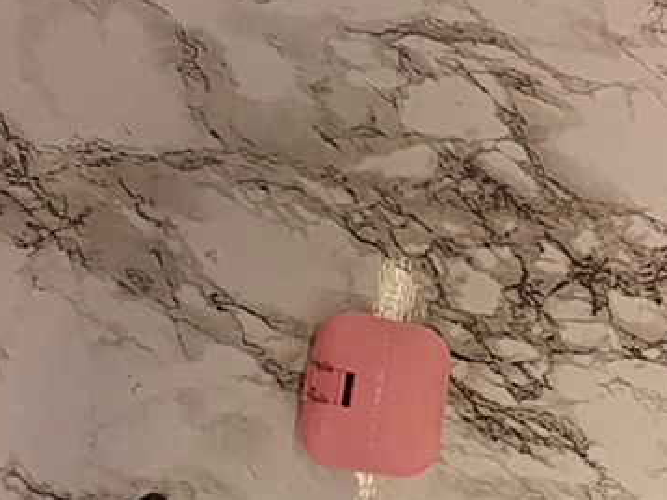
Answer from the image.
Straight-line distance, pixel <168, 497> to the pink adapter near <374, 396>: 10 cm.
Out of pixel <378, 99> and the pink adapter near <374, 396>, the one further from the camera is pixel <378, 99>.
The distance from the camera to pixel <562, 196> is 31 cm.
